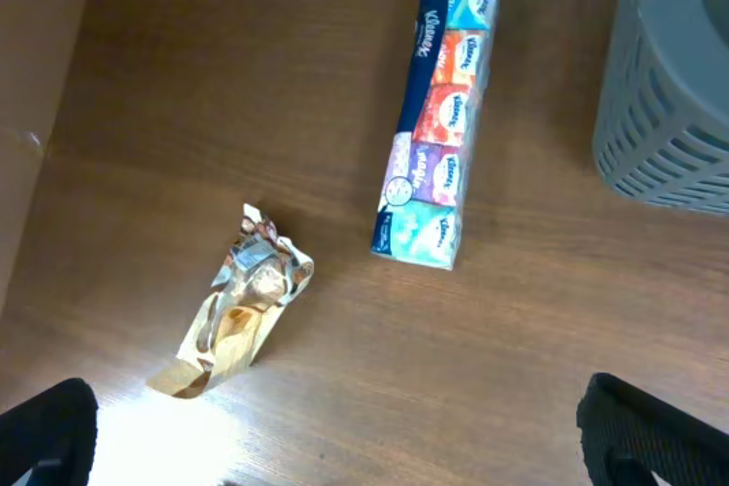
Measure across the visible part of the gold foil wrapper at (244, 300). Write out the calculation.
Real span ~ 18.2 cm
Edge pixels: (193, 396), (280, 236)
Span in the image = sqrt((280 - 193)**2 + (396 - 236)**2) = 182 px
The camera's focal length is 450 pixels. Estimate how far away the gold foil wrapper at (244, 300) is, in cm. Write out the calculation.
Distance = focal length * real span / span in the image = 450 * 18.2 / 182 = 45.0 cm
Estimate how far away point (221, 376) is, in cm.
42.6
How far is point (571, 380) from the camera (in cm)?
40.0
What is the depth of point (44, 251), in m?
0.56
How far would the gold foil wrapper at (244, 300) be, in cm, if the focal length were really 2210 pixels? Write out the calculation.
Distance = focal length * real span / span in the image = 2210 * 18.2 / 182 = 221.0 cm
